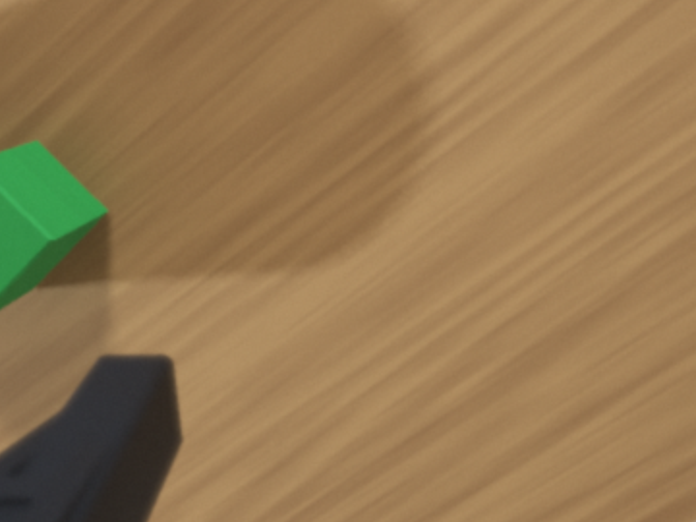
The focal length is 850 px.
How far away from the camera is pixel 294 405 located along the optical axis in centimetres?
26.1

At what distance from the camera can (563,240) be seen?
0.230 metres

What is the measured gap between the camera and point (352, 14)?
0.222m

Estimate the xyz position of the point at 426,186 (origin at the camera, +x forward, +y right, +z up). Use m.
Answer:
(0.232, 0.022, 0.021)

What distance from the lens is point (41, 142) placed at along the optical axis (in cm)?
25.0

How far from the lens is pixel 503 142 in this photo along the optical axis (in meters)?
0.225

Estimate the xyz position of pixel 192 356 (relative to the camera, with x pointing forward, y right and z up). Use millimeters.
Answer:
(263, -47, -29)

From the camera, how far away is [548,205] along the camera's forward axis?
22.8 cm

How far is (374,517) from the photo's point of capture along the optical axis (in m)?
0.268

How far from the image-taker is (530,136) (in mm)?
223

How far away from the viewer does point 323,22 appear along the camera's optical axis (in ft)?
0.736

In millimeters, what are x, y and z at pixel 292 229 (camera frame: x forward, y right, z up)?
(244, -15, 9)

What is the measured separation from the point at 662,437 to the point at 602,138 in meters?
0.091
